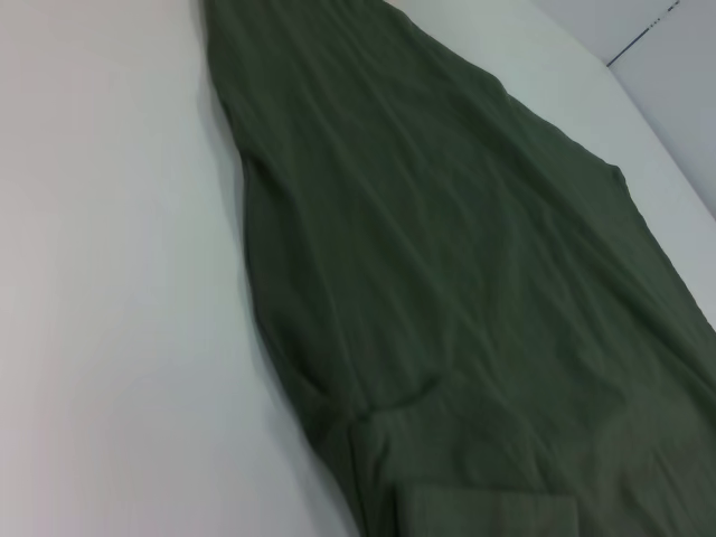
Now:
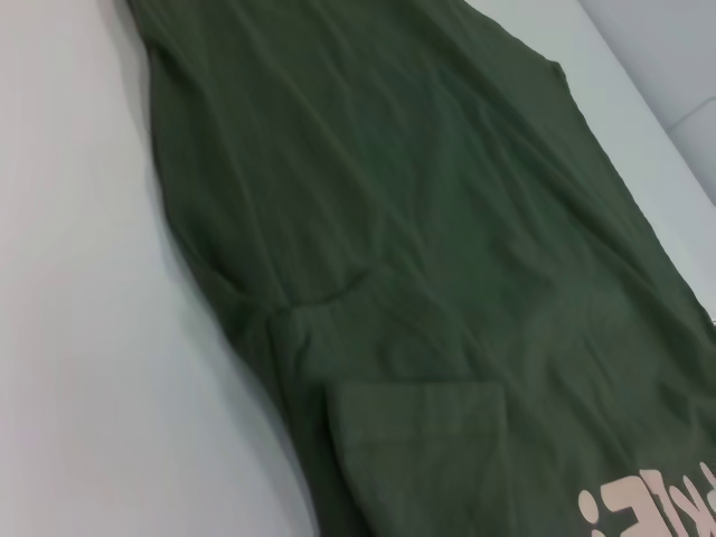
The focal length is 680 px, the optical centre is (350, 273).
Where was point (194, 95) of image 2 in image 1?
[284, 202]
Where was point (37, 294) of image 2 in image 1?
[142, 393]
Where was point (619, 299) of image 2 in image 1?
[688, 410]
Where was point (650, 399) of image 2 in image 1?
out of view
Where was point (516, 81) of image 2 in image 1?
[577, 185]
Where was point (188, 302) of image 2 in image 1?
[274, 403]
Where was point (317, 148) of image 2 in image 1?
[392, 251]
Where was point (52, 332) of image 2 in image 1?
[153, 431]
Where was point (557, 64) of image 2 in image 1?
[617, 168]
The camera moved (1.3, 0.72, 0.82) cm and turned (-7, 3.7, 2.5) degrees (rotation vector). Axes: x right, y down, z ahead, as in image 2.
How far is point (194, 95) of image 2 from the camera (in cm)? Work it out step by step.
Match in image 1: (284, 202)
Lens distortion: small
Without the rotation = (284, 202) rotated by (7, -3.7, -2.5) degrees = (232, 120)
Shift in x = 232 − 194 = 38 px
Pixels from centre = 232 − 350 = -118 px
Depth = (focal length × move right − pixels from centre × move ahead) / shift = (680 × 1.3 − (-118) × 0.82) / 38 = (884 − (-96.76)) / 38 = 980.76 / 38 = 25.8 cm
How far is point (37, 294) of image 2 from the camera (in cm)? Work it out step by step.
Match in image 1: (142, 393)
Lens distortion: small
Without the rotation = (142, 393) rotated by (7, -3.7, -2.5) degrees = (100, 320)
Shift in x = 100 − 37 = 63 px
Pixels from centre = 100 − 350 = -250 px
Depth = (focal length × move right − pixels from centre × move ahead) / shift = (680 × 1.3 − (-250) × 0.82) / 63 = (884 − (-205)) / 63 = 1089 / 63 = 17.3 cm
